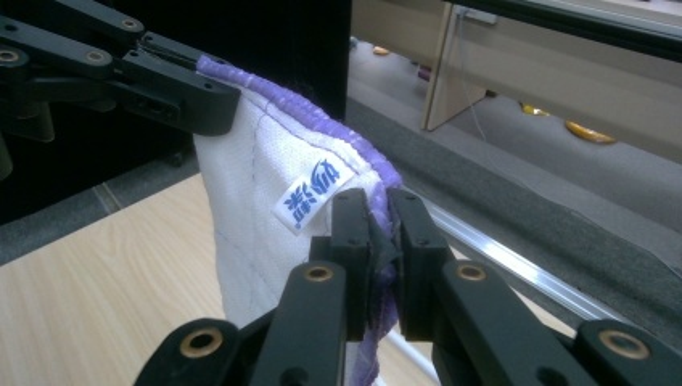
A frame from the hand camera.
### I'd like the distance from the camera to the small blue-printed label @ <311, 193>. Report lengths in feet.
0.3 ft

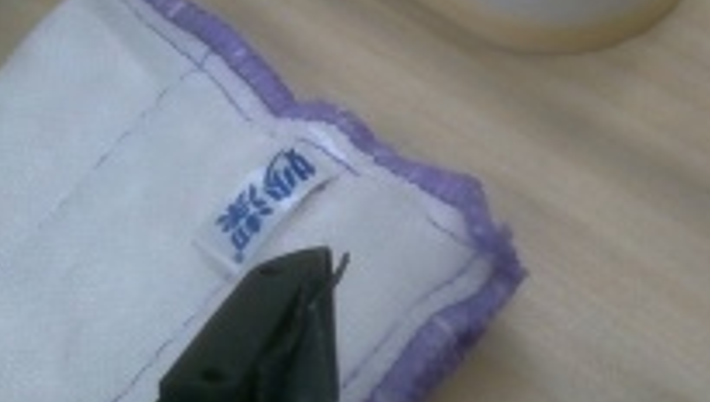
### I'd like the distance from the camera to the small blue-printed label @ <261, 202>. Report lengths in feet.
0.5 ft

